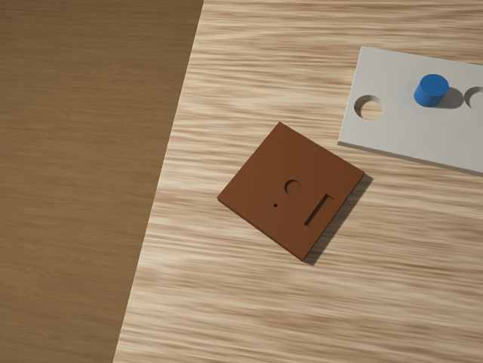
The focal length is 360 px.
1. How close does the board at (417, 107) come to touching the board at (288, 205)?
0.017 metres
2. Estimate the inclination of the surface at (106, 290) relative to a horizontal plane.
0 degrees
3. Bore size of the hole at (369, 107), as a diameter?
0.035 metres
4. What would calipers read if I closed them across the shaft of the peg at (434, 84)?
0.030 metres
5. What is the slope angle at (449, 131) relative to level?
0 degrees
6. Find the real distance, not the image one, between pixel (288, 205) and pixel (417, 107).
0.190 metres
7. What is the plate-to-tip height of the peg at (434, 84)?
0.021 metres
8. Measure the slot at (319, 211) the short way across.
0.010 metres
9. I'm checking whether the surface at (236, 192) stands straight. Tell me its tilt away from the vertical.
90 degrees
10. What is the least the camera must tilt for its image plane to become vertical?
67 degrees
